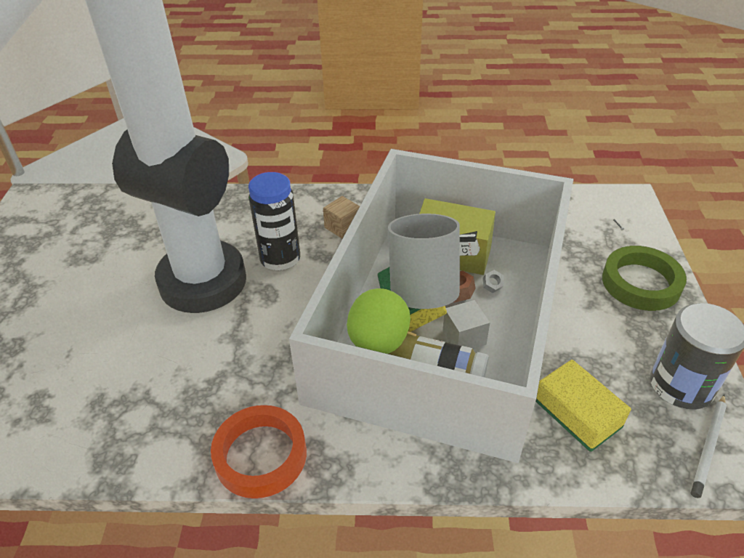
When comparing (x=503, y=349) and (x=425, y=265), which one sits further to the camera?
(x=503, y=349)

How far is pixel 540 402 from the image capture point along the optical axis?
769 millimetres

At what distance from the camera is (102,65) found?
1650mm

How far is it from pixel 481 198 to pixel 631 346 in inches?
11.41

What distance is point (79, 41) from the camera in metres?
1.58

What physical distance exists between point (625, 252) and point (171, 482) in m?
0.67

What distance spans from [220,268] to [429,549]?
2.740ft

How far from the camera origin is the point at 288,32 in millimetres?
3248

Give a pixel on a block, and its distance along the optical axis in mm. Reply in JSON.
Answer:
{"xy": [466, 325], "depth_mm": 805}

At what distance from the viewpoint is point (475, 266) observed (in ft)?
3.01

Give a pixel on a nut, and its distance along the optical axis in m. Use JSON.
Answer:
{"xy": [497, 277], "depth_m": 0.905}

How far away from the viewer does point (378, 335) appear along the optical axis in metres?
0.69

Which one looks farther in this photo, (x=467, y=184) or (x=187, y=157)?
(x=467, y=184)

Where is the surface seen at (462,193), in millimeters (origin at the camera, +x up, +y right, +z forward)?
(125, 132, 954)

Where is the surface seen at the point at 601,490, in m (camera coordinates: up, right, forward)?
(-0.224, 0.244, 0.695)

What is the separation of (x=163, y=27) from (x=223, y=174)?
19.4cm

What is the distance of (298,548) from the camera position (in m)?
1.39

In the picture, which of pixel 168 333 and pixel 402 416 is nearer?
pixel 402 416

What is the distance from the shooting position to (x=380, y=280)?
88.1 centimetres
